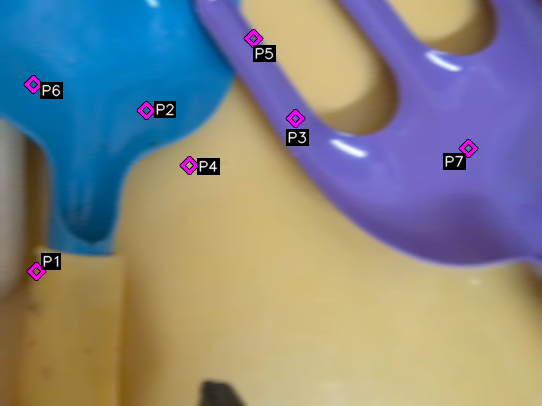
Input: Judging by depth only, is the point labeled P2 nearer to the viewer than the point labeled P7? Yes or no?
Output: Yes.
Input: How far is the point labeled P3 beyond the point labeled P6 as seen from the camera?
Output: 28 millimeters.
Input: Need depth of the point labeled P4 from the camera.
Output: 116 millimeters.
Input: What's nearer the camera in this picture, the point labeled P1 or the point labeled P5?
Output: The point labeled P1.
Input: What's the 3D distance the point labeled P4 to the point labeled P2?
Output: 16 millimeters.
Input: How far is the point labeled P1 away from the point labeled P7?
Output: 97 millimeters.
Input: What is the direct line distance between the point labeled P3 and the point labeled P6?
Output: 56 millimeters.
